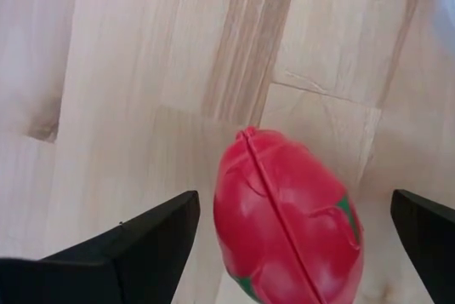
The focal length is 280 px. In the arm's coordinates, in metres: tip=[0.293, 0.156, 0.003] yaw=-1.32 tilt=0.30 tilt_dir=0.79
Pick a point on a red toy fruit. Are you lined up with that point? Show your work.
Red toy fruit: pixel (288, 222)
Where the gripper would land: (294, 201)
Gap right in the picture: about 0.001 m
Gap up in the picture: about 0.003 m
Picture right, in the arm's axes = (cos(yaw), sin(yaw)) = (cos(-1.32), sin(-1.32)) = (0.248, -0.969)
Picture up, in the arm's axes = (-sin(yaw), cos(yaw)) = (0.969, 0.248)
Move = gap right * picture right + gap up * picture up = 0.001 * (0.248, -0.969) + 0.003 * (0.969, 0.248) = (0.003, 0.000) m
New position = tip + move = (0.293, 0.156) + (0.003, 0.000) = (0.296, 0.156) m
Length of the move = sqrt(0.003^2 + 0.000^2) = 0.003 m
Lined up (within 0.02 m)? 0.003 < 0.02, so yes
